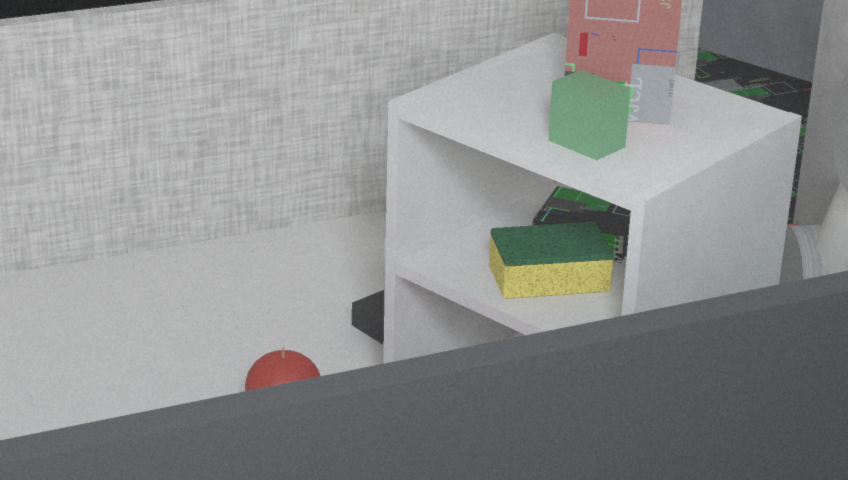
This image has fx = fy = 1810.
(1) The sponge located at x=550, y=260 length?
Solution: 0.4 feet
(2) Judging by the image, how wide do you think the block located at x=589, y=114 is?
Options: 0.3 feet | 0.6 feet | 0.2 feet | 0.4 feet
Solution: 0.2 feet
